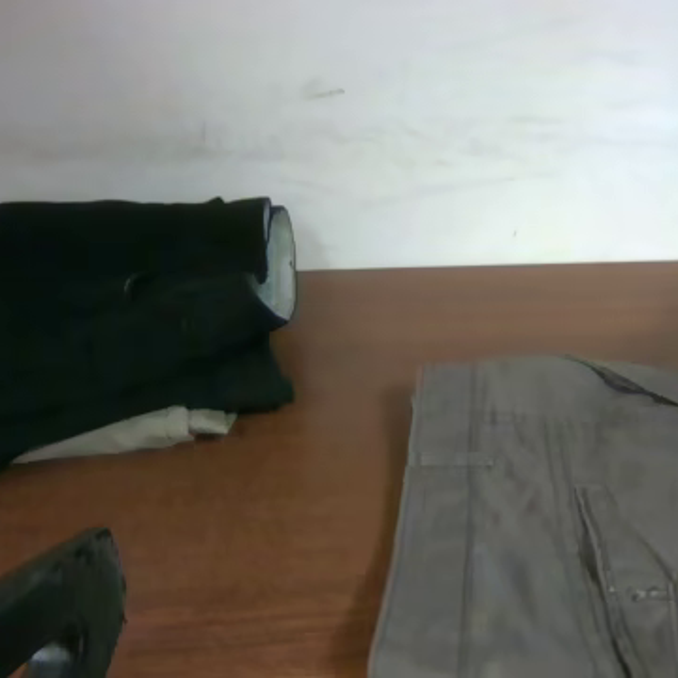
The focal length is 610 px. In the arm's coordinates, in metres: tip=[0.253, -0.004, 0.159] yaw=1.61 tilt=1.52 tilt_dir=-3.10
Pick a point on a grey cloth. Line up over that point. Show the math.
Grey cloth: pixel (584, 462)
Spot straight below the gripper: below the image
Offset right in the image ~ 0.100 m
Offset up in the image ~ 0.219 m
Image right, in the arm's axes = (cos(yaw), sin(yaw)) = (cos(1.61), sin(1.61)) = (-0.039, 0.999)
Image up, in the arm's axes = (-sin(yaw), cos(yaw)) = (-0.999, -0.039)
Move = offset right * image right + offset up * image up = 0.100 * (-0.039, 0.999) + 0.219 * (-0.999, -0.039) = (-0.223, 0.091) m
Target = tip + move = (0.253, -0.004) + (-0.223, 0.091) = (0.030, 0.087) m
Distance to move = sqrt((-0.223)**2 + 0.091**2) = 0.241 m
Lined up already (within 0.02 m)? 0.241 >= 0.02, so no
